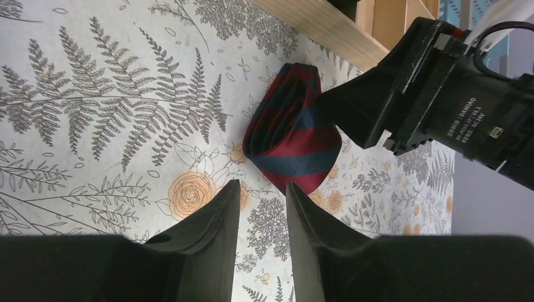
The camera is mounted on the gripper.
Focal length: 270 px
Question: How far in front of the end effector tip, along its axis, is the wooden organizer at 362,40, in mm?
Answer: Approximately 205 mm

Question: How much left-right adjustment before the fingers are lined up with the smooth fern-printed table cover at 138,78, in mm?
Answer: Left by 90 mm

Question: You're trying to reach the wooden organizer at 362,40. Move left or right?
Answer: Right

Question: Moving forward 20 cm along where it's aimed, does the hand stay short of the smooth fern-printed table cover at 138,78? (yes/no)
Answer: No

